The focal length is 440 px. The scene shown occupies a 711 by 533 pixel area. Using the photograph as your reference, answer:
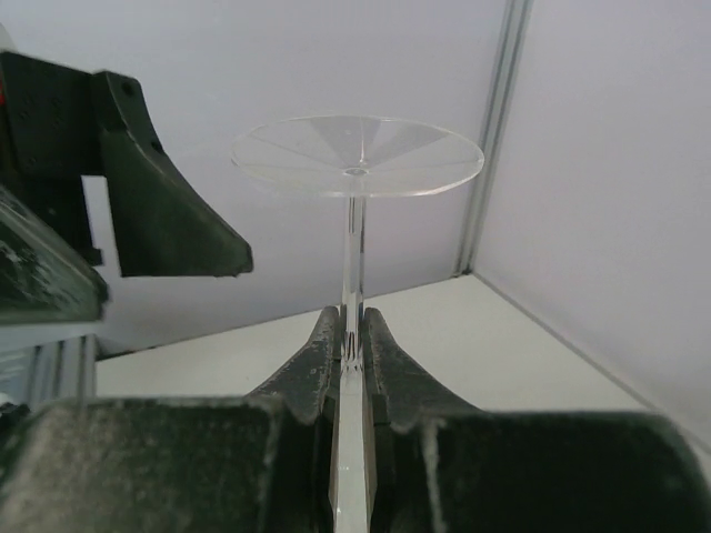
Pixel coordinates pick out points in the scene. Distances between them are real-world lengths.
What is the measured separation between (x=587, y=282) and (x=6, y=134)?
75.4 cm

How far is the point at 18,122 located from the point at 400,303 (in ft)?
2.262

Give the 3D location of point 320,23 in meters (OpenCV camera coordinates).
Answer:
(-0.055, -0.344, 0.612)

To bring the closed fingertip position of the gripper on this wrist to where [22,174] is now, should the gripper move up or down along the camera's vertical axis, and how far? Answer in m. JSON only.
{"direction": "up", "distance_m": 0.055}

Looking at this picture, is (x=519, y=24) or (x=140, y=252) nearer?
(x=140, y=252)

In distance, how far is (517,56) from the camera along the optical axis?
2.464 feet

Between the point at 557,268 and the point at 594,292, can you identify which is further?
the point at 557,268

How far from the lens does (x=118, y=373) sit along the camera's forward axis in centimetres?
61.4

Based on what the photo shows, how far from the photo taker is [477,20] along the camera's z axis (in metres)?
0.713

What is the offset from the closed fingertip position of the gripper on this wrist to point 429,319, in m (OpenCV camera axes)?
(0.128, 0.079, 0.632)

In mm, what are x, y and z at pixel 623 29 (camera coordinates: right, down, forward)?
(363, -325, 589)

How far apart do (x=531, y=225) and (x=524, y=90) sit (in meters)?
0.239

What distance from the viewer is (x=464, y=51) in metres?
0.732

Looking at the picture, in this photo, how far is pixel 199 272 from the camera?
20.3cm

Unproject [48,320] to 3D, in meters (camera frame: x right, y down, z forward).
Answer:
(-0.091, 0.016, 0.125)

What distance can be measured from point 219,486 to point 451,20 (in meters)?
0.796

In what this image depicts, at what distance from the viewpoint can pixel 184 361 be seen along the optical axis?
64.5 cm

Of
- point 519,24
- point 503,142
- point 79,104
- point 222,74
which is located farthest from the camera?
point 503,142

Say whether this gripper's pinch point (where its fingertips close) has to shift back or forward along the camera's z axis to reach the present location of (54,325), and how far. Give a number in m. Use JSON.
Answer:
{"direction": "back", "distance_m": 0.024}

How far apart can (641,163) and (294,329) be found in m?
0.578

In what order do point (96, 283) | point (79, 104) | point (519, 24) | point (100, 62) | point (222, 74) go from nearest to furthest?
point (96, 283) → point (79, 104) → point (100, 62) → point (222, 74) → point (519, 24)

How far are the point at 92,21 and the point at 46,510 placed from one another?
2.056 feet

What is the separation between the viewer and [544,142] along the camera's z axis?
0.739 meters

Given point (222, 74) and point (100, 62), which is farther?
point (222, 74)

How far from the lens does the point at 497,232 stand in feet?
2.895

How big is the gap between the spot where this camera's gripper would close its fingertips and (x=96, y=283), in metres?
0.078

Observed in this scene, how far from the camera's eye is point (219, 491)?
3.3cm
